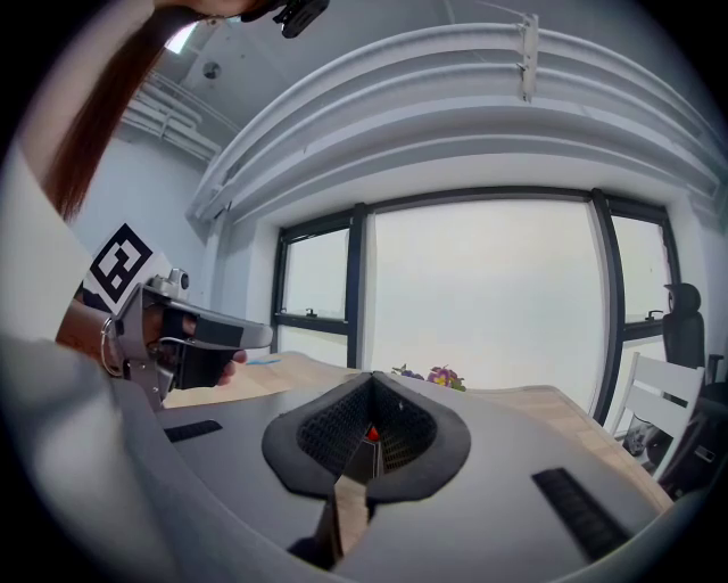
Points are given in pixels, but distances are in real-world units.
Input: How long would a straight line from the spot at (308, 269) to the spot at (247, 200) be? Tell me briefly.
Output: roughly 102.7cm
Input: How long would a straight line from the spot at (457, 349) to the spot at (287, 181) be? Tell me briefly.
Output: roughly 175.7cm
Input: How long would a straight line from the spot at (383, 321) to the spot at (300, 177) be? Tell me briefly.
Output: roughly 127.3cm
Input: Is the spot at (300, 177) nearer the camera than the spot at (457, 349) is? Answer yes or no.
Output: no
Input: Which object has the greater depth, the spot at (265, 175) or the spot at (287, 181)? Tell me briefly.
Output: Looks like the spot at (287, 181).
